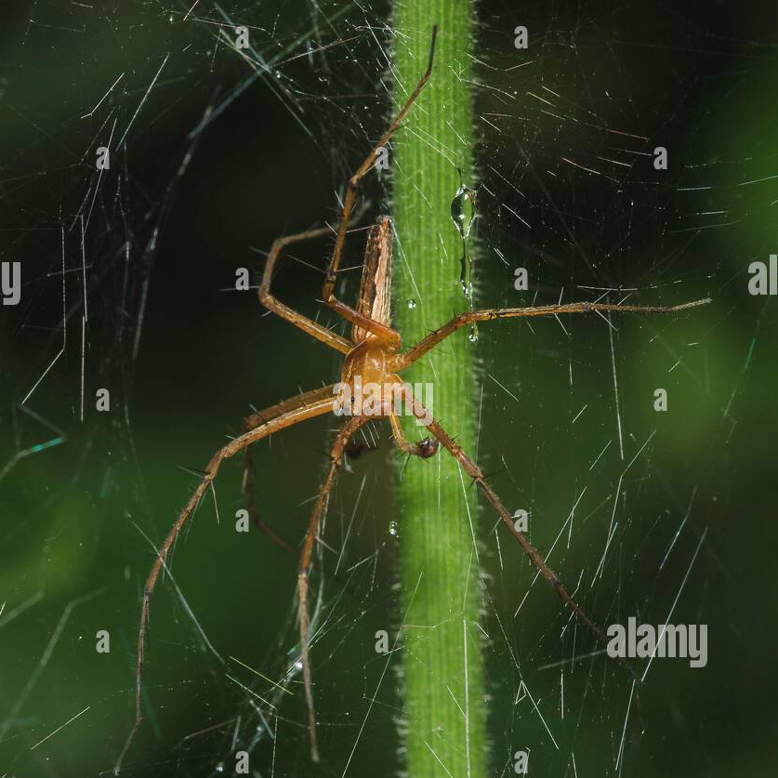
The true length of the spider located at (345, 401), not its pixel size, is 4.5 cm.
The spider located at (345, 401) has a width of 2.7 cm.
